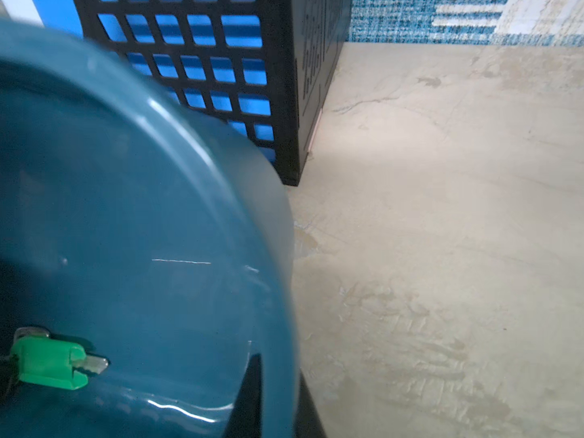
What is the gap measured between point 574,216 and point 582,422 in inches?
4.88

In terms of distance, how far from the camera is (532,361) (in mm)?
159

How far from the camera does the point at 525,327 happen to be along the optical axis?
168 millimetres

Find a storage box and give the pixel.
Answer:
(141, 188)

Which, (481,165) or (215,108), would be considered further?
(481,165)

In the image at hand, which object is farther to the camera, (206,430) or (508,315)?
(508,315)

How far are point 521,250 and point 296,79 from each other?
18.0 cm

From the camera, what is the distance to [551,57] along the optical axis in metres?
0.298

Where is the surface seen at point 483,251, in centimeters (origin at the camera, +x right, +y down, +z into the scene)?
(12.8, 2.0, 19.4)

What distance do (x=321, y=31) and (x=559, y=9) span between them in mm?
300

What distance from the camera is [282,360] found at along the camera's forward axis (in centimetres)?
6.2

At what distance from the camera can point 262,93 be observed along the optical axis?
0.173m

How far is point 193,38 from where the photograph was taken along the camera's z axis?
0.155 m

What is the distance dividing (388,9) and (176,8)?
30.4 centimetres

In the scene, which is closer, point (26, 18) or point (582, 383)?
point (582, 383)

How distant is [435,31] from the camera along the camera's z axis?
1.160 feet

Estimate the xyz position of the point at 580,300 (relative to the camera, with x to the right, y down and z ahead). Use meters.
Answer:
(0.171, 0.045, 0.175)

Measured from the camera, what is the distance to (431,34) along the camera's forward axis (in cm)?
35.6
